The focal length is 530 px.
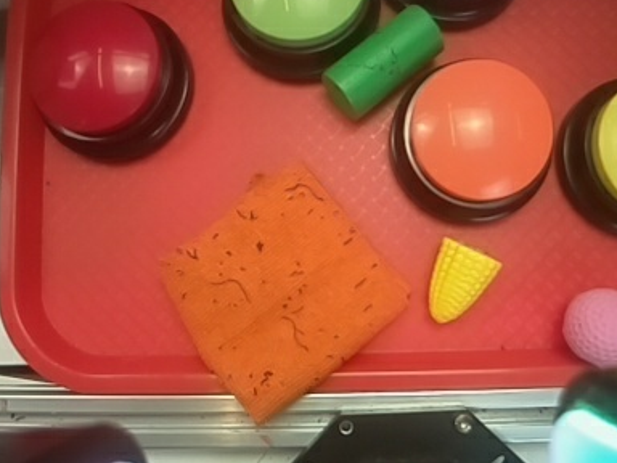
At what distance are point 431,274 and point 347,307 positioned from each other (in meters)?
0.050

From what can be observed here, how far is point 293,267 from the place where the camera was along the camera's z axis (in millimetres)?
274

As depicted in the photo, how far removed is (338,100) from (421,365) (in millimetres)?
146

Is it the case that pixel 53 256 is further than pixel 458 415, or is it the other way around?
pixel 53 256

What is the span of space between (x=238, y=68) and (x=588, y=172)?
0.196 meters

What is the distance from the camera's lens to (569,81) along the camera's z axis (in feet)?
0.940

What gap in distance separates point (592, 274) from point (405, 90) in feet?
0.472

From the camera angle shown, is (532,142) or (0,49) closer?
(532,142)

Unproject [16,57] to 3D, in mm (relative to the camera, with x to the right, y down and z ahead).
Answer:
(-160, -96, 301)

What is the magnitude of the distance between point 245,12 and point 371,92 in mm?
74

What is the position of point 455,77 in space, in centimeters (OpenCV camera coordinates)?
(7.1, -7.6, 25.8)

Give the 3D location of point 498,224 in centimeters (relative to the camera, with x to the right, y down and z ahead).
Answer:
(10.3, -0.4, 28.2)

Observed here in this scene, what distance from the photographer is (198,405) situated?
0.281m

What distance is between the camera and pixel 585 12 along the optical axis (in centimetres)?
29.1

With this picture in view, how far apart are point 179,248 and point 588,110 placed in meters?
0.223

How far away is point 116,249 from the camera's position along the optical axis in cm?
29.8

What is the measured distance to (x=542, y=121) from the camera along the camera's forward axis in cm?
25.3

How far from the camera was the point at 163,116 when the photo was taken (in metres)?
0.289

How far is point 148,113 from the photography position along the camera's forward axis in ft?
0.926

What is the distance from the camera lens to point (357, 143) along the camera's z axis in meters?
0.293
